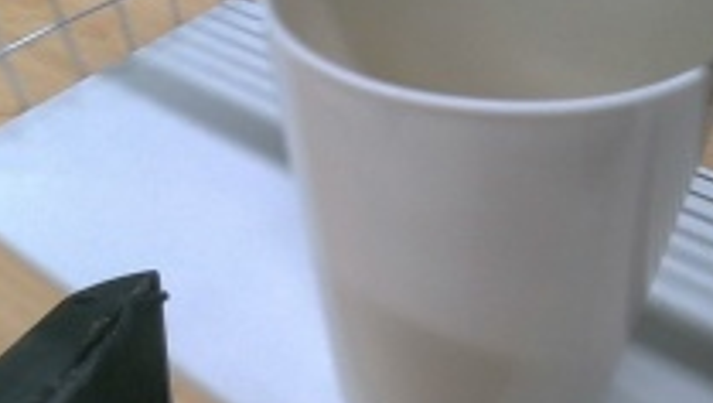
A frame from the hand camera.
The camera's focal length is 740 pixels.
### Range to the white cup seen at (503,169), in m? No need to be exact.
0.09m

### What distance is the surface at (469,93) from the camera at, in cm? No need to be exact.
15cm

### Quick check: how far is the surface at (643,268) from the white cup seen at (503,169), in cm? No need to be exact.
4cm

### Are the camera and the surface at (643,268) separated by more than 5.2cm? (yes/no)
Yes

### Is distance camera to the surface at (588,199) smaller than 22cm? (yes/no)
Yes

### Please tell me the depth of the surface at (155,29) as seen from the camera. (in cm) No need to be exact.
35cm

